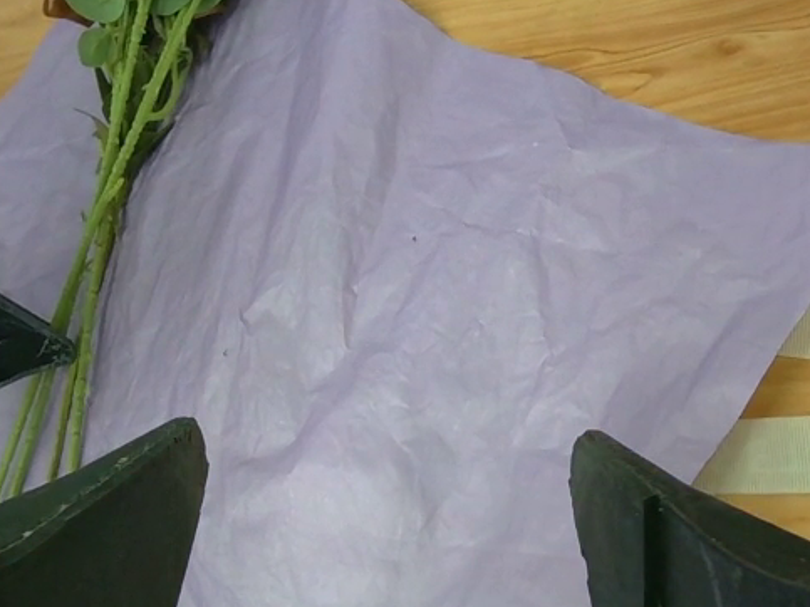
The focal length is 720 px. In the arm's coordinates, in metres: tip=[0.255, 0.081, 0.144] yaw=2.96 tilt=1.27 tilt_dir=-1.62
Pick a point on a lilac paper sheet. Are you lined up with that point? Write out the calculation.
Lilac paper sheet: at (458, 262)
Where the gripper would land if lowered straight down: (549, 515)
Offset right in the image ≈ -0.031 m
Offset up in the image ≈ 0.108 m
Image right, in the arm's axes = (cos(yaw), sin(yaw)) = (cos(2.96), sin(2.96)) = (-0.984, 0.181)
Image up, in the arm's axes = (-sin(yaw), cos(yaw)) = (-0.181, -0.984)
Move = offset right × image right + offset up × image up = -0.031 × (-0.984, 0.181) + 0.108 × (-0.181, -0.984) = (0.011, -0.112) m
Target = tip + move = (0.255, 0.081) + (0.011, -0.112) = (0.266, -0.031) m
Length of the move = √(0.011² + (-0.112)²) = 0.113 m
Lined up (within 0.02 m)? 0.113 ≥ 0.02, so no
